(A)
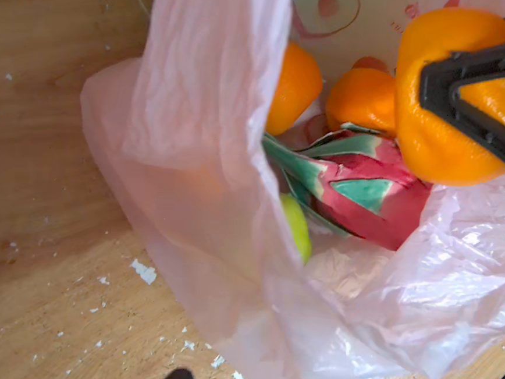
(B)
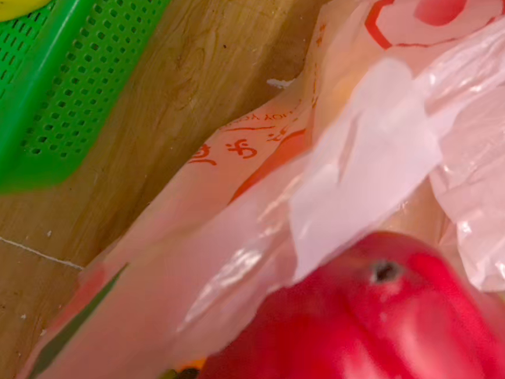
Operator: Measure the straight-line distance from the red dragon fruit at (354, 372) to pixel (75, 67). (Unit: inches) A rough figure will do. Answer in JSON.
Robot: {"estimate_in": 9}
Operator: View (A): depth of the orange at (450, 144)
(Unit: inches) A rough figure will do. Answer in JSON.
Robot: {"estimate_in": 7}
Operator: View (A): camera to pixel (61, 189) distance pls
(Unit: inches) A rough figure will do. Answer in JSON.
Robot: {"estimate_in": 12}
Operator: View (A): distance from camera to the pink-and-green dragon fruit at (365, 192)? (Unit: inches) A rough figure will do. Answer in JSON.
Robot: {"estimate_in": 11}
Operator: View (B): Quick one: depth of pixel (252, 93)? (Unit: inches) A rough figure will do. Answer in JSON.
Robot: {"estimate_in": 11}
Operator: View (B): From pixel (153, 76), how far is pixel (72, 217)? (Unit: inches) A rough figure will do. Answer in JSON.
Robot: {"estimate_in": 4}
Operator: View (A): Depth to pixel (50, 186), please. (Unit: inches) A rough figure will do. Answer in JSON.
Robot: {"estimate_in": 12}
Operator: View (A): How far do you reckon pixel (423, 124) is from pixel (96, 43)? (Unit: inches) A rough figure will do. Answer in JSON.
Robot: {"estimate_in": 11}
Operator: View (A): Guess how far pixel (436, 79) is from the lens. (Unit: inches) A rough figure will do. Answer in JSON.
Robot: {"estimate_in": 6}
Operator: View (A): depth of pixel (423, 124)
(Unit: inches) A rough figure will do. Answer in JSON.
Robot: {"estimate_in": 7}
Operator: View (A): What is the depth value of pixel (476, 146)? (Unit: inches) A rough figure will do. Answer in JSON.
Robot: {"estimate_in": 6}
